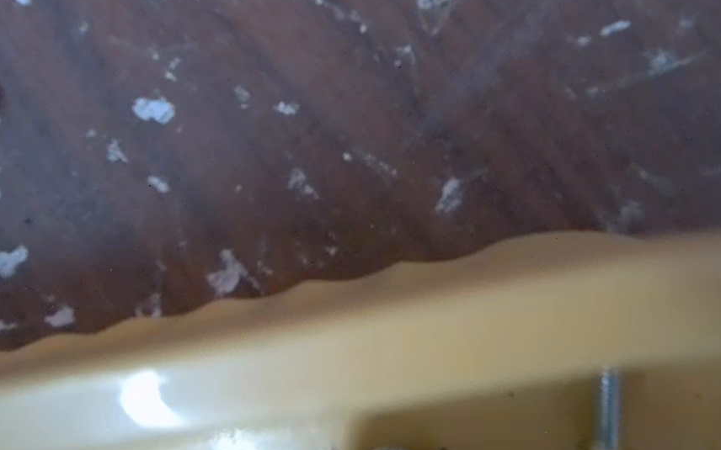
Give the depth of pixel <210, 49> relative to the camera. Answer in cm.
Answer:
9.9 cm
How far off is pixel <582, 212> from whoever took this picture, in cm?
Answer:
9.3 cm
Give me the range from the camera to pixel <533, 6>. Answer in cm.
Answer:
8.9 cm
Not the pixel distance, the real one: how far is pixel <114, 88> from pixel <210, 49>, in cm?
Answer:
2.0 cm
